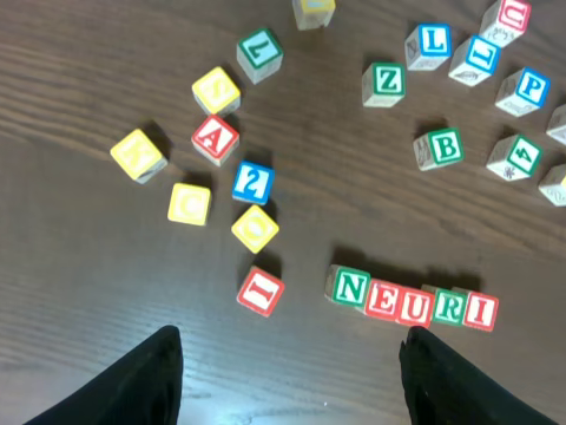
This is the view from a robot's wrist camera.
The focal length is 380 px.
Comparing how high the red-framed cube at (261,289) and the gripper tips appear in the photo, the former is higher.
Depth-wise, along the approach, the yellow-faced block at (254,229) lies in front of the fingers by 21 cm.
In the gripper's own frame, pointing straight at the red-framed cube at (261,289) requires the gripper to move down.
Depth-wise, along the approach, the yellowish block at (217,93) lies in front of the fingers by 26 cm.
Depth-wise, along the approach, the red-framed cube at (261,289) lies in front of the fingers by 18 cm.
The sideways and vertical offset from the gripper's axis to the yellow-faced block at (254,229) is 3 cm to the left and 8 cm down.
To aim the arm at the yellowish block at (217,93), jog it 6 cm to the left and 2 cm up.
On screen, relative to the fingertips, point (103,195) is higher.
